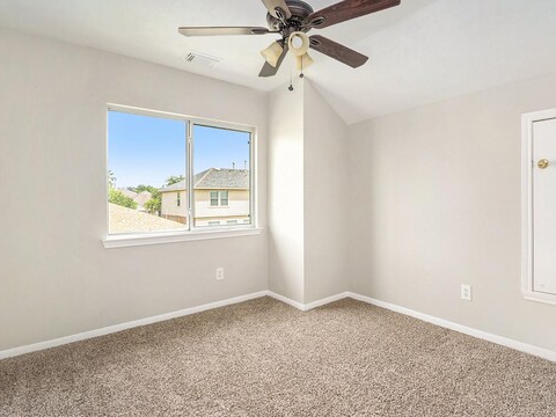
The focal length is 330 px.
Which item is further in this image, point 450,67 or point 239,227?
point 239,227

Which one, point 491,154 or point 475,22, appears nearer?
point 475,22

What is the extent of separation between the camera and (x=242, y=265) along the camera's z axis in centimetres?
373

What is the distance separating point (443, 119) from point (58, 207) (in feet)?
10.6

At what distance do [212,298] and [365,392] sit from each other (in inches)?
78.2

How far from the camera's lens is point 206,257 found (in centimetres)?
349

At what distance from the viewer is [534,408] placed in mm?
1709

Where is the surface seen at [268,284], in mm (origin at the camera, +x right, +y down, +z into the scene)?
(-102, 884, 3909)

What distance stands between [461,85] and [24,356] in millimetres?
3895

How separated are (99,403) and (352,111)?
3179 mm

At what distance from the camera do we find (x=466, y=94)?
2.65 m

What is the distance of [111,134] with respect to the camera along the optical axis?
3054 millimetres

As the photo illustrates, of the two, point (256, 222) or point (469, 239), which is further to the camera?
point (256, 222)

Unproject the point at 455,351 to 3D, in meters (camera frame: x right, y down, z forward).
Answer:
(1.31, 1.05, 2.37)

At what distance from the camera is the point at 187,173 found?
347cm

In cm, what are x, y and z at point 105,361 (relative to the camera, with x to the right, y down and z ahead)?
(-120, 108, 245)

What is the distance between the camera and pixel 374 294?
3.50 metres

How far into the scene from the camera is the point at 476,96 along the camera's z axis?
102 inches

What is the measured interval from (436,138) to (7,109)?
336 cm

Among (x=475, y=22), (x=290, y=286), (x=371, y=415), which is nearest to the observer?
(x=371, y=415)

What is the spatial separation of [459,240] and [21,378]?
131 inches

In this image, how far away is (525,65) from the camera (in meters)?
2.21

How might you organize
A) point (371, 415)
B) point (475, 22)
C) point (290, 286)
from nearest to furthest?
point (371, 415) < point (475, 22) < point (290, 286)
